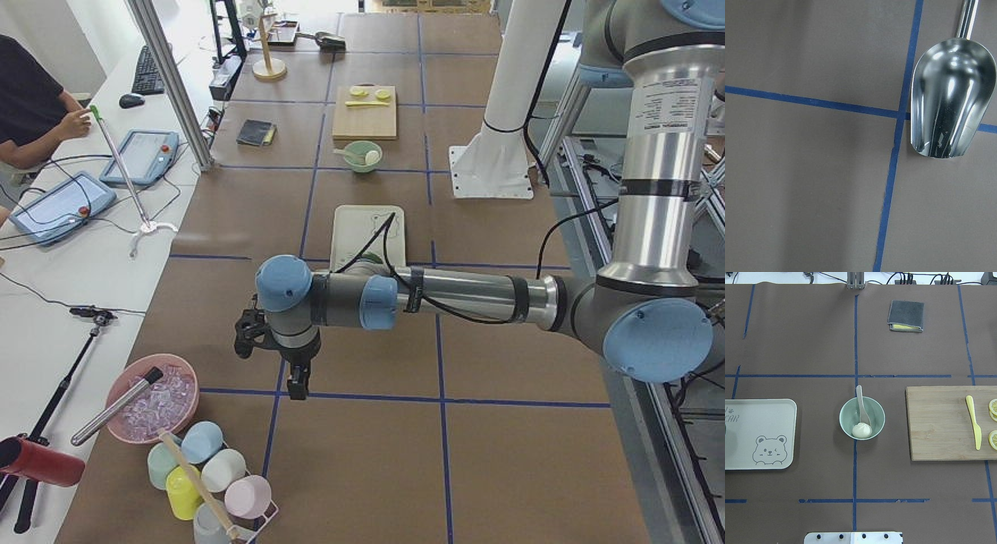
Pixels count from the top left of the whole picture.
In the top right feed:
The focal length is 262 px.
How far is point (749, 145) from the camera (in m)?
0.37
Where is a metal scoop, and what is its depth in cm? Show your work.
Position in the image: (952, 101)
Edges: (912, 77), (995, 80)
Apparent size = √((995 - 912)² + (80 - 77)²) = 83 px
Physical size ≈ 9.6 cm
Depth = focal length · physical size / apparent size = 262 · 9.6 / 83 = 30.3 cm
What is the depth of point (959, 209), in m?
0.34
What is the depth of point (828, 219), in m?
0.36
